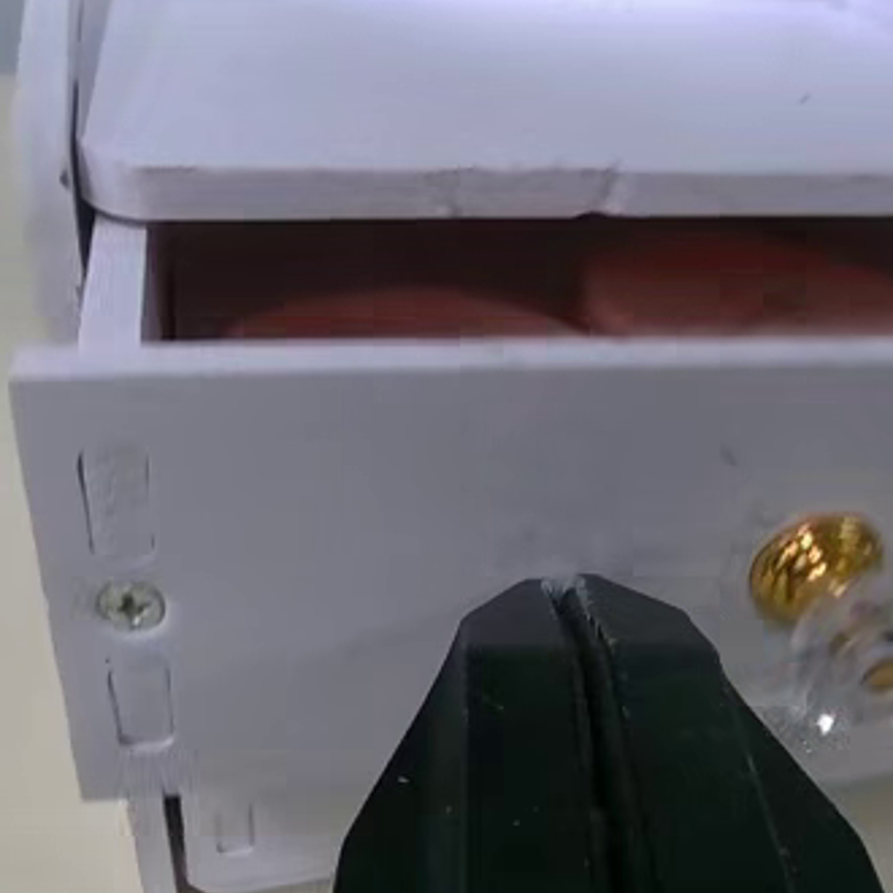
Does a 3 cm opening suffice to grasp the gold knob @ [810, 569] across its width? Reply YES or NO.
YES.
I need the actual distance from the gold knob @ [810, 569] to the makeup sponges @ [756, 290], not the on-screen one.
6.5 cm.
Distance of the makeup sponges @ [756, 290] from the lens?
15.9 cm.
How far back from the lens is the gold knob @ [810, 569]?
10.9 cm.
